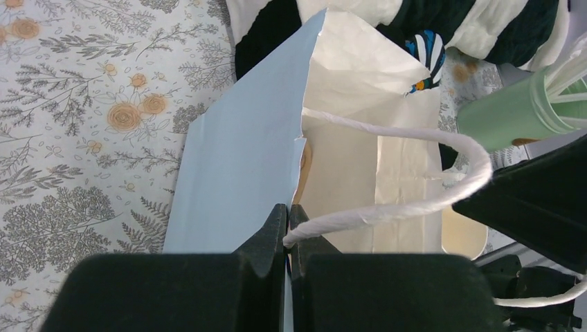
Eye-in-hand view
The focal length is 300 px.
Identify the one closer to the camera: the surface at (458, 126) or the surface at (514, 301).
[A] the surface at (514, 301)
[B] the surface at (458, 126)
A
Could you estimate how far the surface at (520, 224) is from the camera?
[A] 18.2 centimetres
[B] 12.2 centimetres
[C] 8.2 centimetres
A
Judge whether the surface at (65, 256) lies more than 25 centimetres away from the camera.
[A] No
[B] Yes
B
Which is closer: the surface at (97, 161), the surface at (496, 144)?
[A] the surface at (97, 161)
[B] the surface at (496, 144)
A
